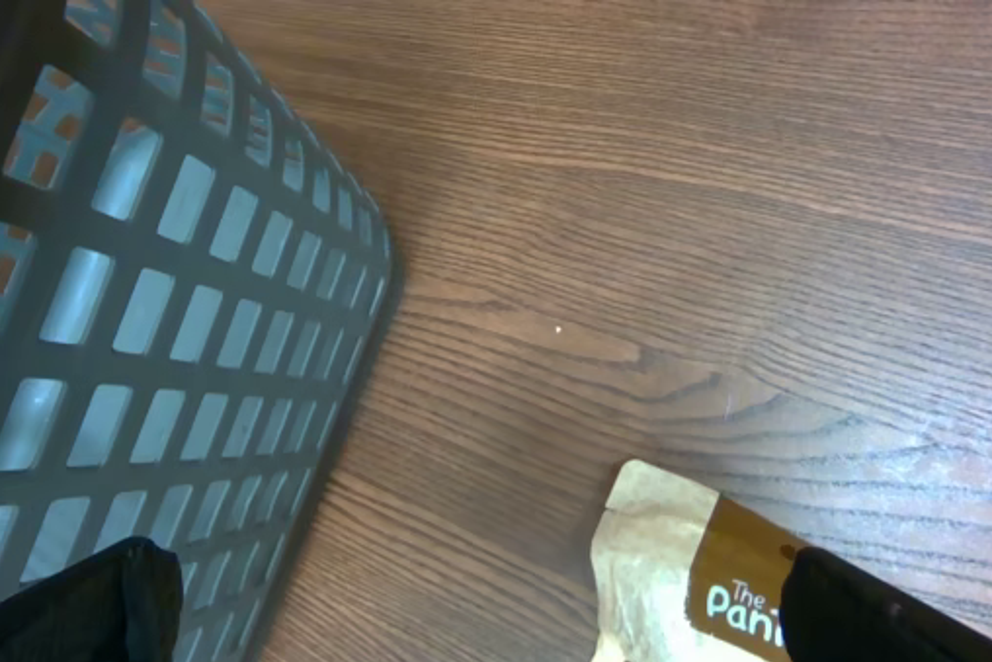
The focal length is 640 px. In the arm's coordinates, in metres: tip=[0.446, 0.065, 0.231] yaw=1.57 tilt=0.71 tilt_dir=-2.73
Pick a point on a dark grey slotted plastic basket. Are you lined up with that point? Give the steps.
Dark grey slotted plastic basket: pixel (124, 270)
Going straight down, the gripper lands at: (617, 506)
Gap right in the picture ≈ -0.114 m
Gap up in the picture ≈ 0.069 m
Picture right, in the arm's axes = (cos(yaw), sin(yaw)) = (cos(1.57), sin(1.57)) = (0.001, 1.000)
Picture up, in the arm's axes = (-sin(yaw), cos(yaw)) = (-1.000, 0.001)
Move = gap right × picture right + gap up × picture up = -0.114 × (0.001, 1.000) + 0.069 × (-1.000, 0.001) = (-0.069, -0.114) m
Goal = tip + move = (0.446, 0.065) + (-0.069, -0.114) = (0.377, -0.049) m
Distance to move = √((-0.069)² + (-0.114)²) = 0.133 m
Lined up (within 0.02 m)? 0.133 ≥ 0.02, so no
